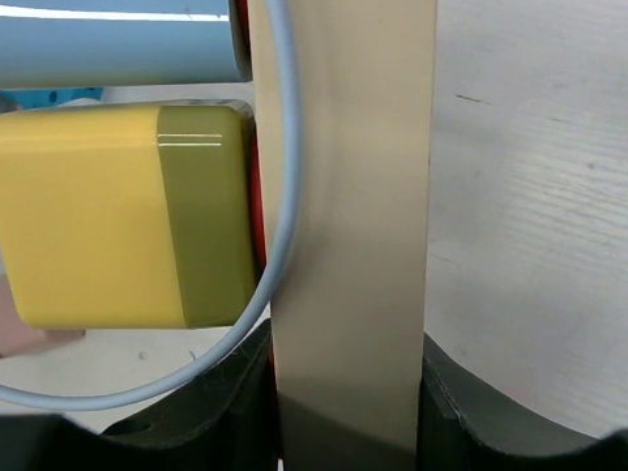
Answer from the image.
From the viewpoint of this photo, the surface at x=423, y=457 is 0.10 m away.
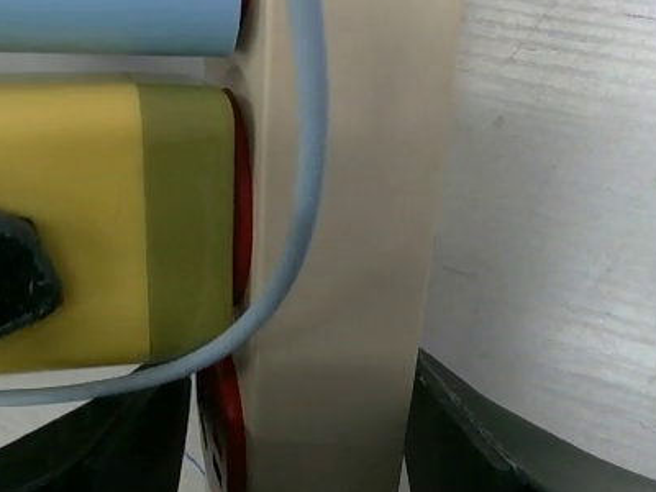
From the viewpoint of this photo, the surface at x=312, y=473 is 0.11 m away.
